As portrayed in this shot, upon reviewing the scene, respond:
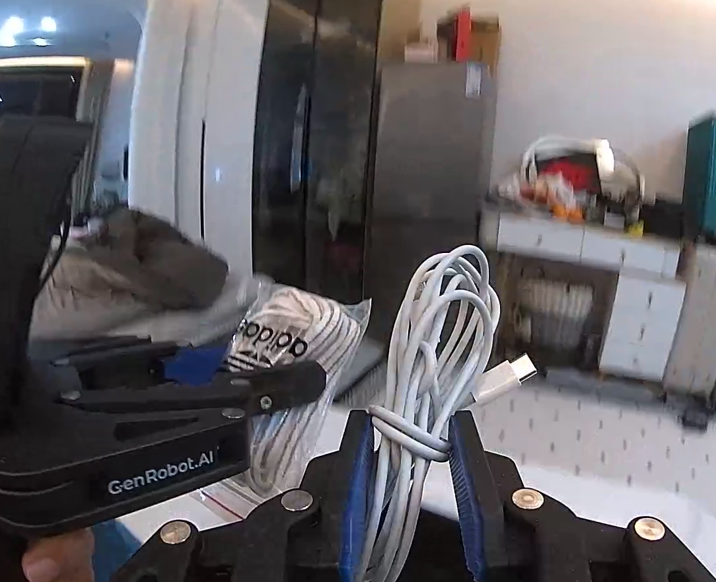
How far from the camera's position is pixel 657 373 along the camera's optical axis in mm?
1500

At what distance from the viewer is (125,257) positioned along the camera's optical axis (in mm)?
975

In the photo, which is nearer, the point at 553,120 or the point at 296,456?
the point at 296,456

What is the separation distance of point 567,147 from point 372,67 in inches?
42.23

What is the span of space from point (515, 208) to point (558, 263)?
0.348 meters

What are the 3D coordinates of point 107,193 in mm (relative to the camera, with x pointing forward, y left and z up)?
(3166, 2324, 930)

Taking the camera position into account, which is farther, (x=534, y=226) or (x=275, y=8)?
(x=275, y=8)

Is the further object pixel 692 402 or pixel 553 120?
pixel 553 120

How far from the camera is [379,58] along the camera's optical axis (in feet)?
5.967

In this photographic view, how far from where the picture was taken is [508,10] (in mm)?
1791

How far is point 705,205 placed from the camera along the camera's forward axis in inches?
50.43

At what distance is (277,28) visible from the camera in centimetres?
209.7

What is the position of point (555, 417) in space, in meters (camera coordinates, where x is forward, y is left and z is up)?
(1.407, -0.770, -0.491)

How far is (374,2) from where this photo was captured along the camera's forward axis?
177.5 centimetres

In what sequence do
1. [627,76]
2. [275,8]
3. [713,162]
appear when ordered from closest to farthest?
[713,162], [627,76], [275,8]

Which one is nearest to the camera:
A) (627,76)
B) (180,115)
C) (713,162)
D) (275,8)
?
(713,162)

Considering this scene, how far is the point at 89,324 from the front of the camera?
2.914 ft

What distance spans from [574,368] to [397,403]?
78.23 inches

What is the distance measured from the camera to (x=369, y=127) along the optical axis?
6.464ft

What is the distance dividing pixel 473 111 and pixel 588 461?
4.842 feet

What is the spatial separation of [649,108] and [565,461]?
71.44 inches

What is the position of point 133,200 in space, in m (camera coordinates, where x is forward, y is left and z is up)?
(2.400, 1.527, 0.627)

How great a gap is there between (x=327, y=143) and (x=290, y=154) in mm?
251
